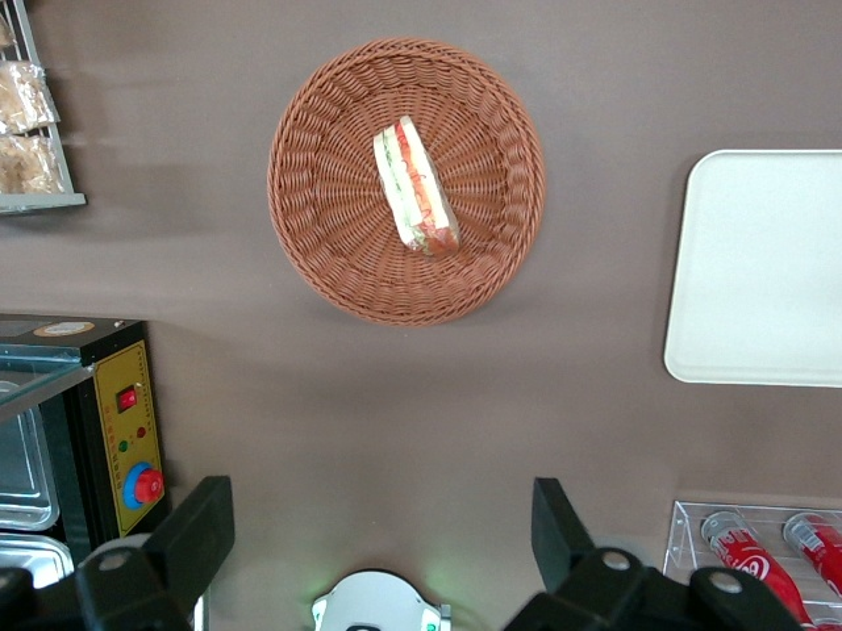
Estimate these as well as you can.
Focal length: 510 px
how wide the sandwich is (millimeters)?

53 millimetres

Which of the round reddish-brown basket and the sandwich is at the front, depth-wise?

the sandwich

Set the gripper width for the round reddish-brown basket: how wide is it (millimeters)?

292 millimetres

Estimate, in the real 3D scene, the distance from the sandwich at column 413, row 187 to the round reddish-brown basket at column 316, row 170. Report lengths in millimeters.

147 millimetres

